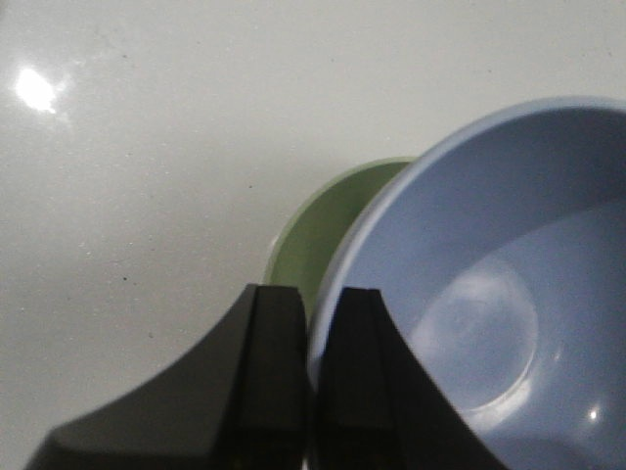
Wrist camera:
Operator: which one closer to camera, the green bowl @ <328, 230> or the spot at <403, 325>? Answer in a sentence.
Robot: Between the green bowl @ <328, 230> and the spot at <403, 325>, the lens is nearest to the spot at <403, 325>.
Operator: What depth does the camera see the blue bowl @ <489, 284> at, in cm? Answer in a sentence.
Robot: Seen from the camera, the blue bowl @ <489, 284> lies at a depth of 16.0 cm.
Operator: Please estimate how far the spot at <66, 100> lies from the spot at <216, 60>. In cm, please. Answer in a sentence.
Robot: The 3D distance between the spot at <66, 100> and the spot at <216, 60> comes to 8.2 cm.
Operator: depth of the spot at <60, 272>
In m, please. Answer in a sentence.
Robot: In camera coordinates, the spot at <60, 272> has a depth of 0.243 m.
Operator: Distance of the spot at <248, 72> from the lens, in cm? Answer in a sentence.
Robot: The distance from the camera to the spot at <248, 72> is 27.0 cm.
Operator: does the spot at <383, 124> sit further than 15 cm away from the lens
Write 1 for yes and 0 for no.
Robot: 1
